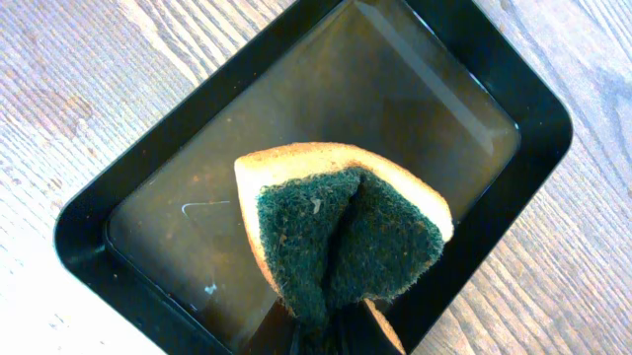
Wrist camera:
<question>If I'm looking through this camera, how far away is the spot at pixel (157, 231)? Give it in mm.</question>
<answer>Approximately 195 millimetres.</answer>
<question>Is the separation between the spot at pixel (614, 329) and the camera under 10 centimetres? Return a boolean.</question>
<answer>False</answer>
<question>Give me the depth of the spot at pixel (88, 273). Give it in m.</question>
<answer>The camera is 0.158 metres from the spot at pixel (88, 273).</answer>
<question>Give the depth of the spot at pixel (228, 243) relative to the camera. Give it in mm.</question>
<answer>203 millimetres, roughly.</answer>
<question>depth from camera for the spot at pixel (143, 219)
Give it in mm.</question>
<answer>It's roughly 193 millimetres from the lens.</answer>
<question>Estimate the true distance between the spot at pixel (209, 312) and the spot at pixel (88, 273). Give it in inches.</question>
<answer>Best guess: 2.8 inches.</answer>
